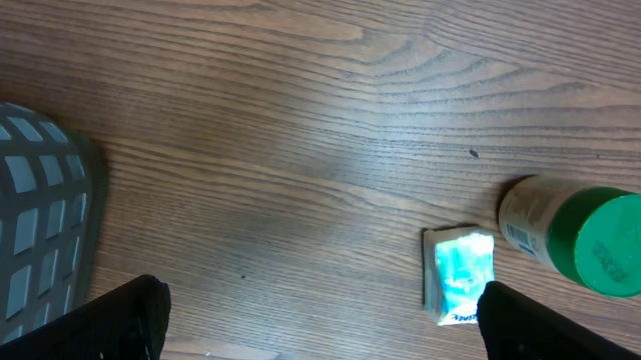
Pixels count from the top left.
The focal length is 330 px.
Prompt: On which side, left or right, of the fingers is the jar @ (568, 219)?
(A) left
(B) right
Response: (B)

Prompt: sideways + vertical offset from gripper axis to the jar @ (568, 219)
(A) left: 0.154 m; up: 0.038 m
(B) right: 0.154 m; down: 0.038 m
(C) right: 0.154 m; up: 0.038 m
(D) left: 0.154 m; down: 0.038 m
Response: (B)

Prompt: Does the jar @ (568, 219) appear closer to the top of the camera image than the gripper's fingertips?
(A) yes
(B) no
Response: (A)

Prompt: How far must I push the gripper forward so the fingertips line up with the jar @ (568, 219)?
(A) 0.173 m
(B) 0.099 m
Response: (B)

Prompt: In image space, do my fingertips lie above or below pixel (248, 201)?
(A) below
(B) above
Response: (A)

